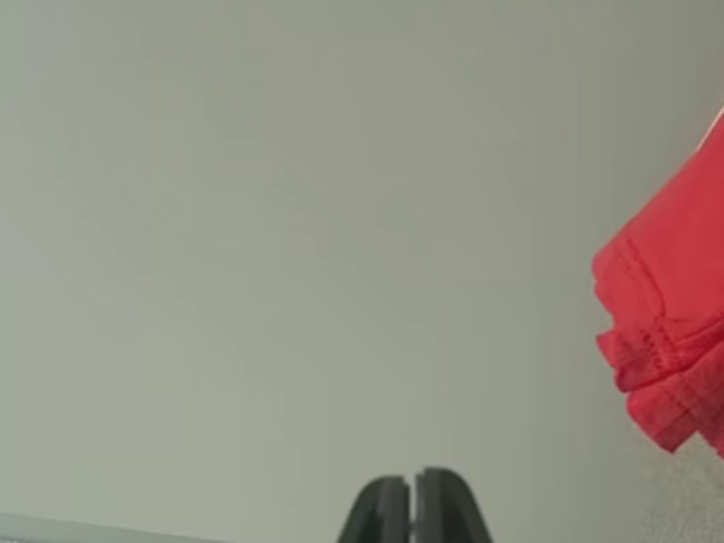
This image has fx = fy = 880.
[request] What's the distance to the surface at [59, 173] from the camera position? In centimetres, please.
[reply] 61.4 centimetres.
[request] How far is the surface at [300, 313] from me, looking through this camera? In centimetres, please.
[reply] 62.9 centimetres.
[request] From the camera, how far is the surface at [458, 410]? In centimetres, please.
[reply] 64.4 centimetres.
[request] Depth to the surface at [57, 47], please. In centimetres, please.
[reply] 59.8 centimetres.
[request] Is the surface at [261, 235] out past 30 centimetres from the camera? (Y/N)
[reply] Y.
